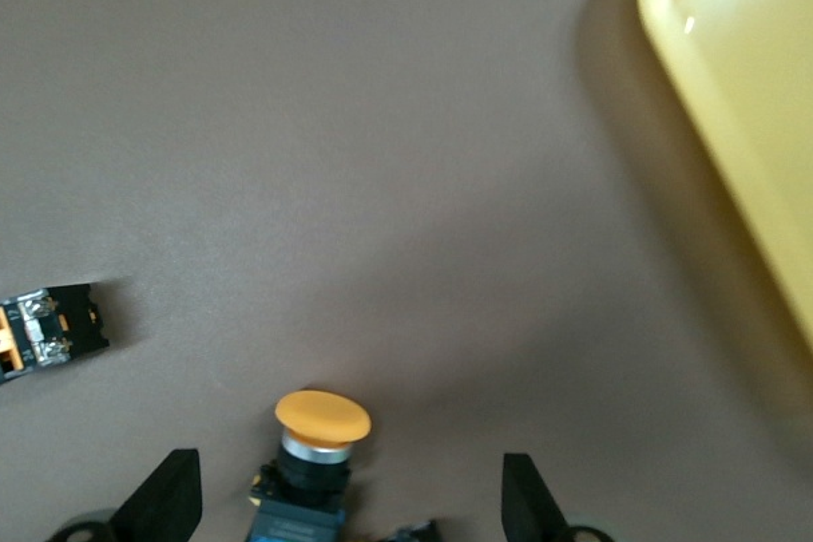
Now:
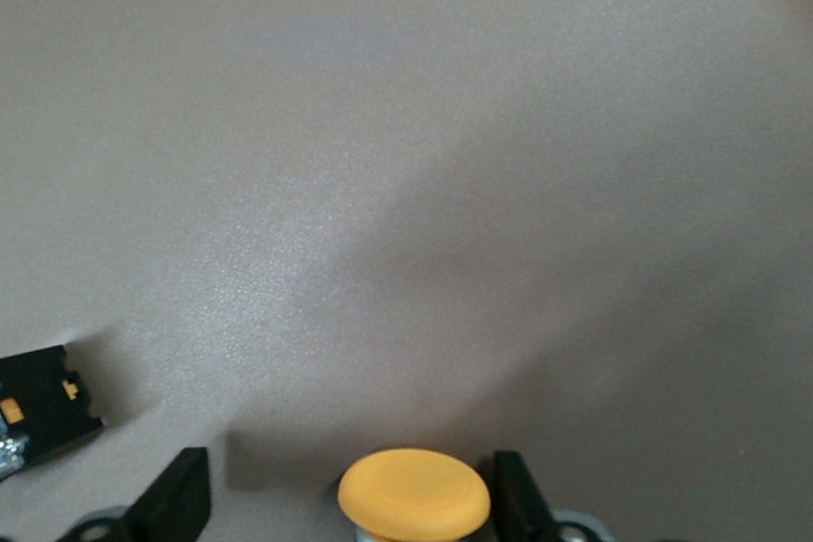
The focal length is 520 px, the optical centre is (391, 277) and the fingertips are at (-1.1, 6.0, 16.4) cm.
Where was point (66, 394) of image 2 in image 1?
[90, 318]
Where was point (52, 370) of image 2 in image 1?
[84, 300]
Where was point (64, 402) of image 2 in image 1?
[88, 323]
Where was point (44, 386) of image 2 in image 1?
[79, 310]
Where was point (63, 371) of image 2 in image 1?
[89, 302]
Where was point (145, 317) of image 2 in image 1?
[154, 275]
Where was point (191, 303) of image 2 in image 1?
[191, 271]
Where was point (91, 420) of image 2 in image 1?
[102, 340]
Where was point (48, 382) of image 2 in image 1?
[81, 308]
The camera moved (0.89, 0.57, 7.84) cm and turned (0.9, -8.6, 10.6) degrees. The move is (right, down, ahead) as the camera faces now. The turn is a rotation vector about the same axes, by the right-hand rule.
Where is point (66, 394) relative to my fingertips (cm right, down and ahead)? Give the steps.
Match in image 1: (90, 318)
Lens distortion: small
With the camera's turn undone = (90, 318) rotated by (-0.9, 8.6, -10.6) degrees = (198, 367)
Parallax in x = 198 - 66 = 132 px
Pixels from centre = 198 - 391 = -193 px
Depth = (focal length * move right - pixels from centre * move ahead) / parallax = (520 * 0.89 - (-193) * 7.84) / 132 = (462.8 - (-1513.12)) / 132 = 1975.92 / 132 = 15.0 cm
Right of the camera = (x - centre x) * depth / focal length = (66 - 391) * 15.0 / 520 = -9.4 cm
Down from the camera = (y - centre y) * depth / focal length = (394 - 277) * 15.0 / 520 = 3.4 cm
From the fingertips = (right, down, depth) - fingertips = (-9.4, 3.4, 15.0) - (-1.1, 6.0, 16.4) = (-8.3, -2.6, -1.4) cm
Between the fingers? no
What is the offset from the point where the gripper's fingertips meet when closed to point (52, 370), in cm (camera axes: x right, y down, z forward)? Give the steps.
Match in image 1: (84, 300)
Lens distortion: small
With the camera's turn undone = (84, 300) rotated by (-0.9, 8.6, -10.6) degrees = (190, 352)
Parallax in x = 190 - 52 = 138 px
Pixels from centre = 190 - 391 = -201 px
Depth = (focal length * move right - pixels from centre * move ahead) / parallax = (520 * 0.89 - (-201) * 7.84) / 138 = (462.8 - (-1575.84)) / 138 = 2038.64 / 138 = 14.8 cm
Right of the camera: about -9.8 cm
Down from the camera: about 2.7 cm
From the fingertips = (right, down, depth) - fingertips = (-9.8, 2.7, 14.8) - (-1.1, 6.0, 16.4) = (-8.7, -3.3, -1.6) cm
Between the fingers? no
